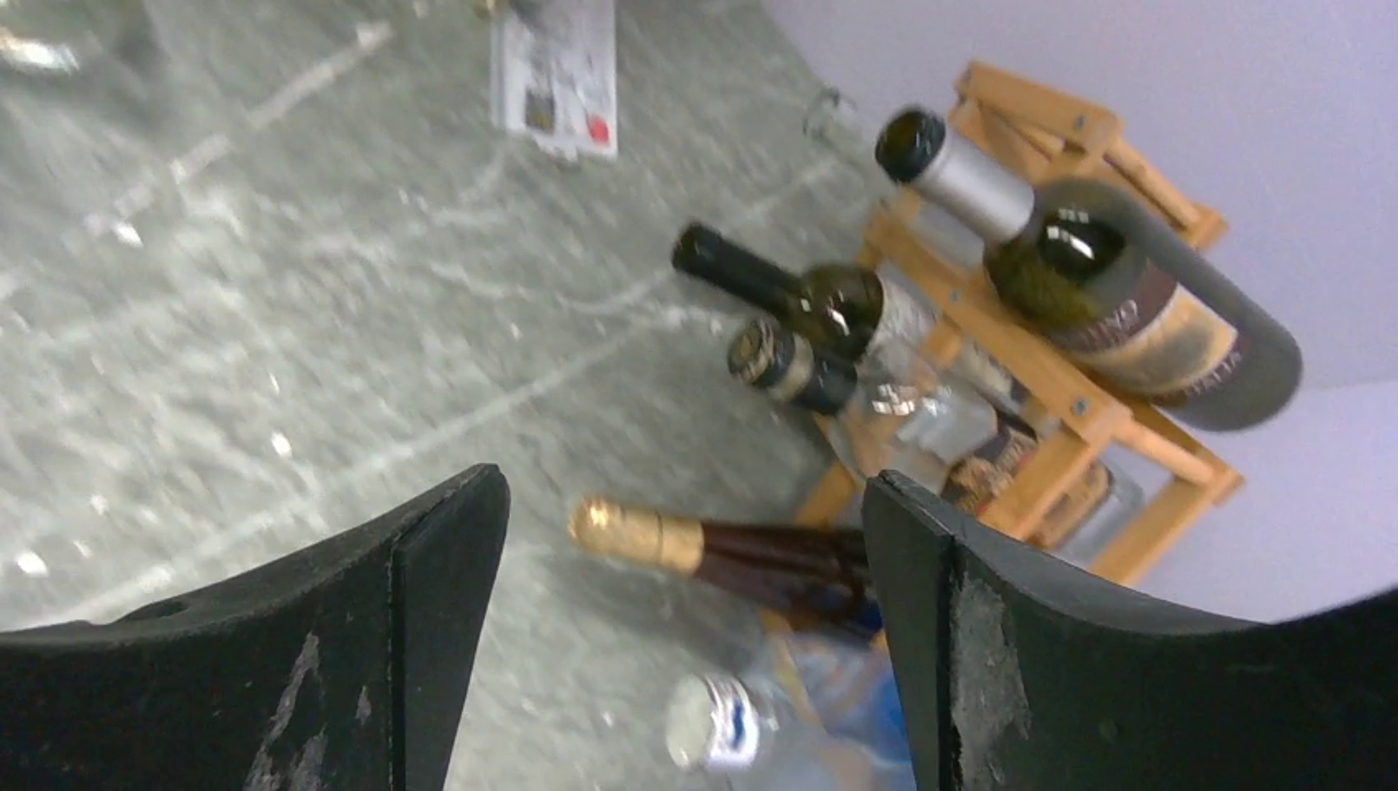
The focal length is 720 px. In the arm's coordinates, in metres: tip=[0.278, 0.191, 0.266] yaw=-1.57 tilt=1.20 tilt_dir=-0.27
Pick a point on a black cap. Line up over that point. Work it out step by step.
Black cap: pixel (915, 132)
Going straight down, the gripper lands at: (414, 532)
Gap right in the picture ≈ 0.123 m
Gap up in the picture ≈ 0.147 m
Picture right, in the arm's axes = (cos(yaw), sin(yaw)) = (cos(-1.57), sin(-1.57)) = (0.001, -1.000)
Picture up, in the arm's axes = (-sin(yaw), cos(yaw)) = (1.000, 0.001)
Move = gap right · picture right + gap up · picture up = 0.123 · (0.001, -1.000) + 0.147 · (1.000, 0.001) = (0.147, -0.123) m
New position = tip + move = (0.278, 0.191) + (0.147, -0.123) = (0.425, 0.068) m
Distance to move = √(0.147² + (-0.123)²) = 0.192 m
Lined up before the move (within 0.02 m)? 0.192 ≥ 0.02, so no
